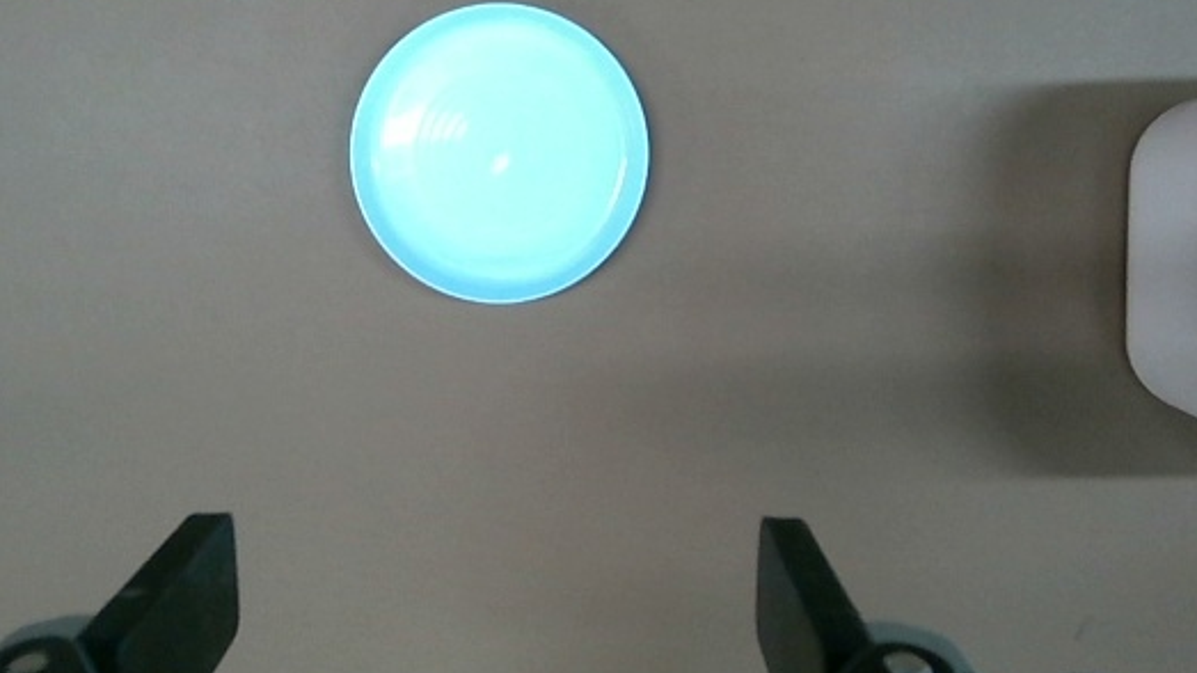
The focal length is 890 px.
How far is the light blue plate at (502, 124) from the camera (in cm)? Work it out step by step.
Actual span ~ 18.5 cm
Opposite edges: (500, 5), (500, 303)
Span in the image = 303 - 5 = 298 px
Distance = focal length * actual span / span in the image = 890 * 18.5 / 298 = 55.3 cm
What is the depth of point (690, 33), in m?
0.564
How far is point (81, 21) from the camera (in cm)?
56.2
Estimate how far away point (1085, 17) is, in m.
0.563
